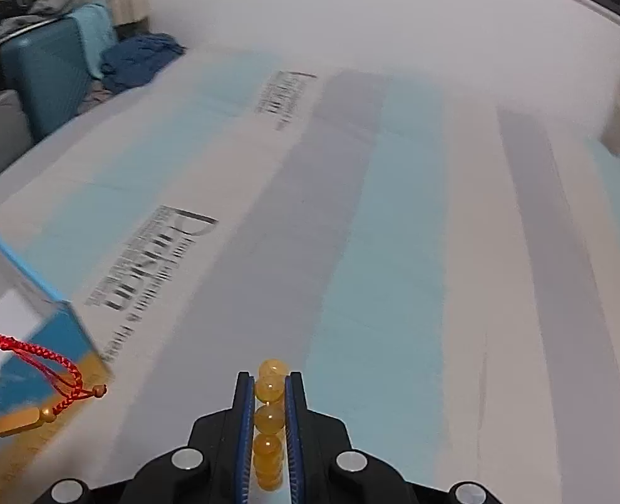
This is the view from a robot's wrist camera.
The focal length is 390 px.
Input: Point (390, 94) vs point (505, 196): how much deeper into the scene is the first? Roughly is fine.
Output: By about 23 cm.
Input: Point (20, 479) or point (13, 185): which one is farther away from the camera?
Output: It's point (13, 185).
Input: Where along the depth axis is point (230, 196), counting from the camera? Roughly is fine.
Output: Depth: 59 cm.
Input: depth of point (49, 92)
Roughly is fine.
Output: Its depth is about 76 cm.
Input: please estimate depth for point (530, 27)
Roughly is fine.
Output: I'd estimate 78 cm.
